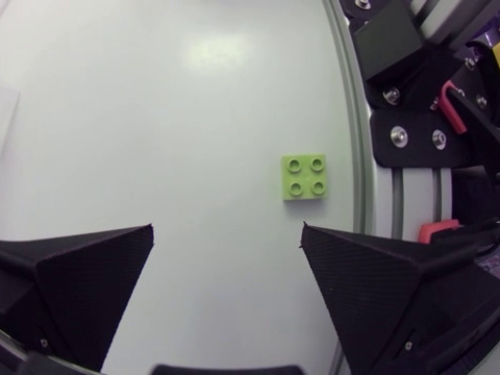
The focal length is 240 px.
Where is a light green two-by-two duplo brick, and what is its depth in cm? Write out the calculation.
Pixel: (304, 176)
Edges: (303, 154), (305, 199)
Size in the image = √((305 − 303)² + (199 − 154)²) = 45 px
Physical size ≈ 3.2 cm
Distance from the camera = focal length × physical size ÷ size in the image = 240 × 3.2 ÷ 45 = 17.1 cm
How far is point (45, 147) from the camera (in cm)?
22.6
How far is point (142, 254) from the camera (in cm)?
9.2
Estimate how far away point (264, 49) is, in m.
0.19
